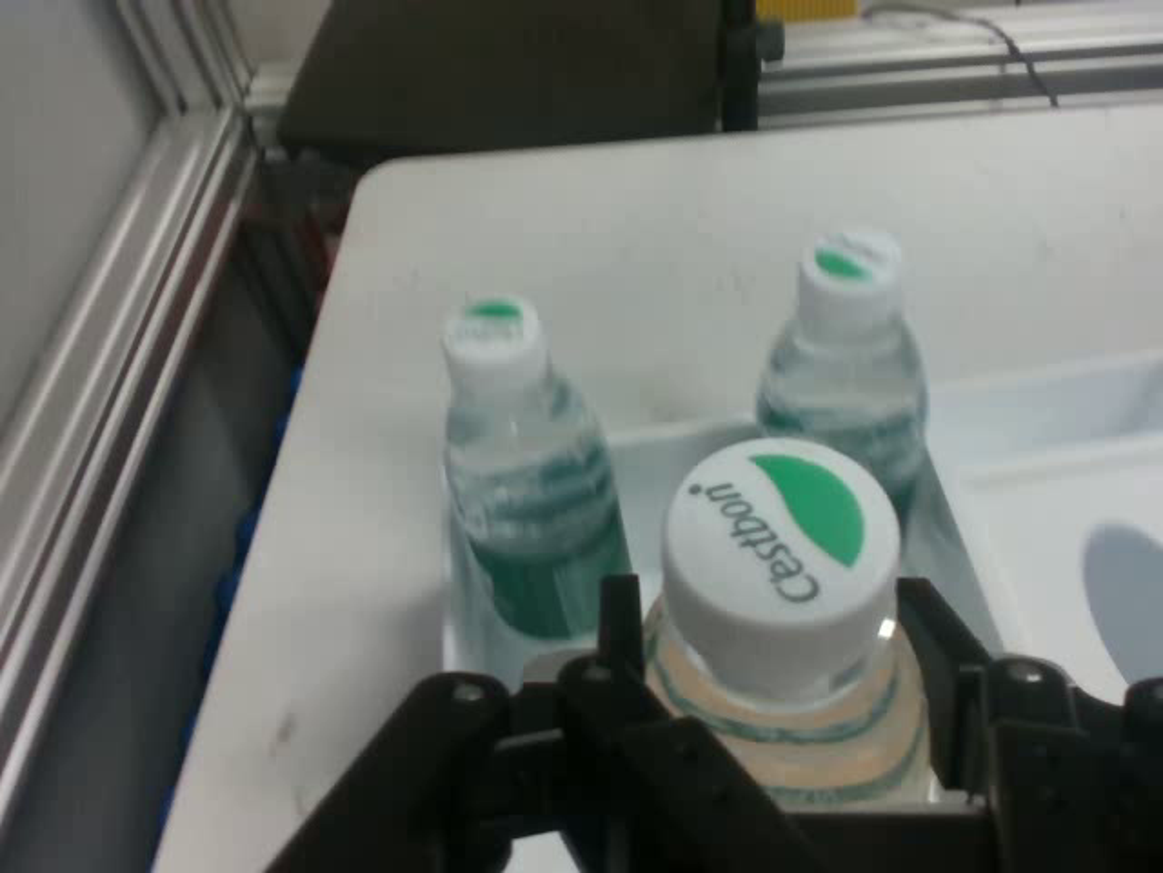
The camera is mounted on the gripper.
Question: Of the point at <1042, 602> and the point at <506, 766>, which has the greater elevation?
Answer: The point at <506, 766>.

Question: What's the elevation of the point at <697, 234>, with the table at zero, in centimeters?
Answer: 0.0 centimetres.

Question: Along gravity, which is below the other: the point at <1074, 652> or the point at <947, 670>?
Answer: The point at <1074, 652>.

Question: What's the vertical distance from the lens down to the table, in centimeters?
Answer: 42.7 centimetres.

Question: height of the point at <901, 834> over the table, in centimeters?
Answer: 31.7 centimetres.

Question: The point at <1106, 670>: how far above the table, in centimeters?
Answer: 7.3 centimetres.

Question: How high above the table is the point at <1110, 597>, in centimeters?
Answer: 7.3 centimetres.

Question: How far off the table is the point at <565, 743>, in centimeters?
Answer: 30.3 centimetres.

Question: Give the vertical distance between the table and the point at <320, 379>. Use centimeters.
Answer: 0.0 centimetres.

